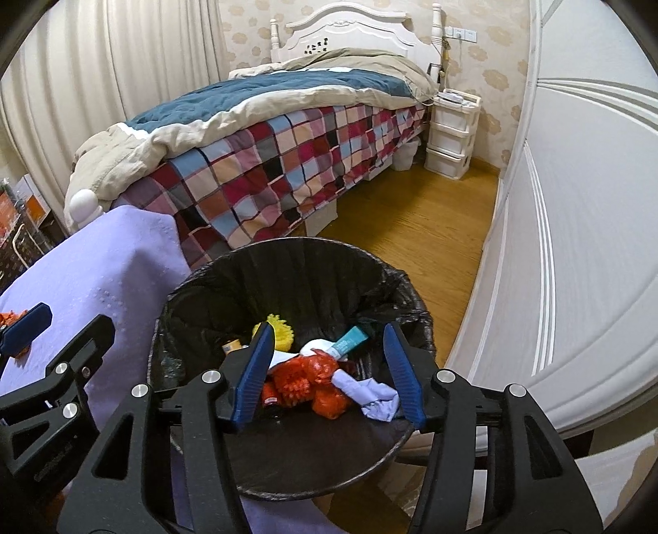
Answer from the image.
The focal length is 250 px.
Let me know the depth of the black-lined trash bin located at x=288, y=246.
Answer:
11.7 inches
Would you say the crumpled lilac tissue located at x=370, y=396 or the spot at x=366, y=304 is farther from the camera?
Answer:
the spot at x=366, y=304
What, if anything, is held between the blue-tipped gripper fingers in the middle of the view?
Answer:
Nothing is held between them.
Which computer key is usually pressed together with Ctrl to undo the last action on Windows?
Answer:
The Z key
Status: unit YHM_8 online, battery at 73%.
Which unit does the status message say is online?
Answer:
The unit that is online is YHM_8.
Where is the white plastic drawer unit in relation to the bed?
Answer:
Next to the bed, by the headboard
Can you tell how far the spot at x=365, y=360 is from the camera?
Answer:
12.2 inches
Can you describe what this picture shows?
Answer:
A bedroom seen from a gripper camera, with a bed with a plaid cover, a wooden floor and a round bin with a few colourful items inside.
